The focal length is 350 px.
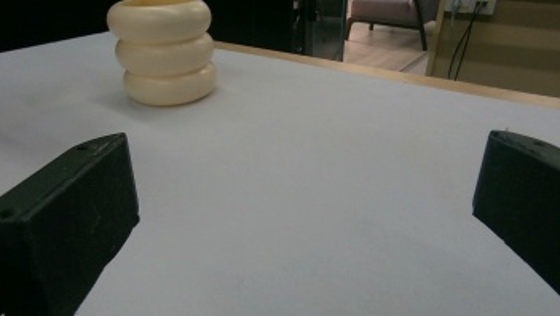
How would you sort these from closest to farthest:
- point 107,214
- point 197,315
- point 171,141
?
point 107,214 → point 197,315 → point 171,141

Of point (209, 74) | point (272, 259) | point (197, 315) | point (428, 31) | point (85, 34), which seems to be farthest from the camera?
point (428, 31)

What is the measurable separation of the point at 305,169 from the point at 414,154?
91 millimetres

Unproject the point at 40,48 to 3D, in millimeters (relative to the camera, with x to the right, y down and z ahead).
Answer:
(-411, -188, 587)

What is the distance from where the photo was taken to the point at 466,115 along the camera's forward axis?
338 mm

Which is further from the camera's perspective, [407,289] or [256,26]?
[256,26]

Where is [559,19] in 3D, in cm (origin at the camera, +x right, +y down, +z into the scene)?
(97.2, -48.1, 119.0)

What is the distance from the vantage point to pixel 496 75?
137.2cm

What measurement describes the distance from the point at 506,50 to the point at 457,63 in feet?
0.579

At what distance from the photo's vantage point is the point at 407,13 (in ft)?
10.342

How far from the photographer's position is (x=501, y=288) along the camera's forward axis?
0.170 meters

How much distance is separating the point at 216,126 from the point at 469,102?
0.266 meters

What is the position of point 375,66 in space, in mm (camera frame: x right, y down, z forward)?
(787, -756, 2837)

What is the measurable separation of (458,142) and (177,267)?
0.799ft

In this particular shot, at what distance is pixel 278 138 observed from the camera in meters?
0.307

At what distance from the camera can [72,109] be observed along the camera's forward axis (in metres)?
0.367

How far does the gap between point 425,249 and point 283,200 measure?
91 mm

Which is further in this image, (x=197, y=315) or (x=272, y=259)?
(x=272, y=259)

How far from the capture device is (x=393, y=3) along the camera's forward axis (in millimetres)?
3144

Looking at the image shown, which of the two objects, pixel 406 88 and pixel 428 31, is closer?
pixel 406 88

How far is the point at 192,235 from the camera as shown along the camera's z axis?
0.676 ft

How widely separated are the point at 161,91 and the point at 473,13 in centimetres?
139.6

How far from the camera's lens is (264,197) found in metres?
0.237
